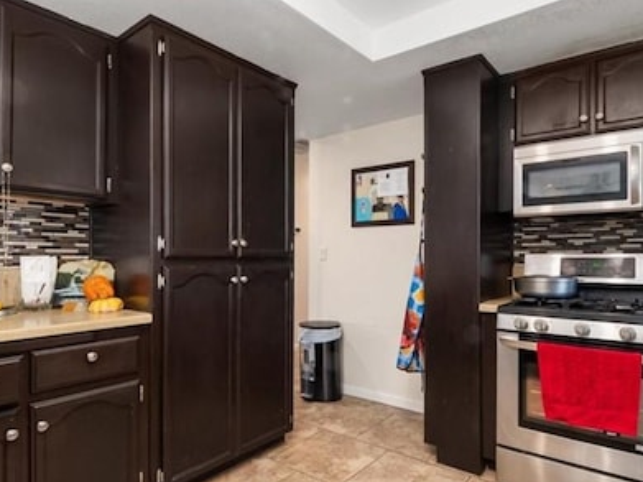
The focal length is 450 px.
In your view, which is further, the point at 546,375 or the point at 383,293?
the point at 383,293

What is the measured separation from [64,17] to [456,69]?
6.23 ft

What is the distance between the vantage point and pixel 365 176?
3.57m

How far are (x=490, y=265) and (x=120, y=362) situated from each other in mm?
1881

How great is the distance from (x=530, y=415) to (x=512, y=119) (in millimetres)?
1581

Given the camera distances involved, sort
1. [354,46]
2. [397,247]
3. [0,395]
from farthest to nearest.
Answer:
1. [397,247]
2. [354,46]
3. [0,395]

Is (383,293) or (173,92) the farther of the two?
(383,293)

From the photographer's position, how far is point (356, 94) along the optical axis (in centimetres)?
293

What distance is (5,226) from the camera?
2252 millimetres

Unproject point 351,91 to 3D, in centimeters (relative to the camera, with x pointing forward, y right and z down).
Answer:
(288, 20, -96)

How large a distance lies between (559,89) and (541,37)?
324 mm

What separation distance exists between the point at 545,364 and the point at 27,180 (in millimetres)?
2424

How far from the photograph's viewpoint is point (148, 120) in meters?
2.11

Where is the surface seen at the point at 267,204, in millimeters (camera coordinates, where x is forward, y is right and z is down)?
(2564, -295, -201)

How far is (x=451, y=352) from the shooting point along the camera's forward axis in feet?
7.69

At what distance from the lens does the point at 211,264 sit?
2.27m

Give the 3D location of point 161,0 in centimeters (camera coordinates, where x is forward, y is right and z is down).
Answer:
(199, -67, -102)

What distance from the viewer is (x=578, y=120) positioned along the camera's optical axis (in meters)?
2.22

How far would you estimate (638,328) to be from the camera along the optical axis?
1758 mm

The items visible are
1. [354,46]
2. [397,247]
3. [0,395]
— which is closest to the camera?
[0,395]

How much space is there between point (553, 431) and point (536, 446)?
0.11 meters

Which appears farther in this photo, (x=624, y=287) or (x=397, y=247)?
(x=397, y=247)

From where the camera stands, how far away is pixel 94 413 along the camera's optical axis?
73.8 inches
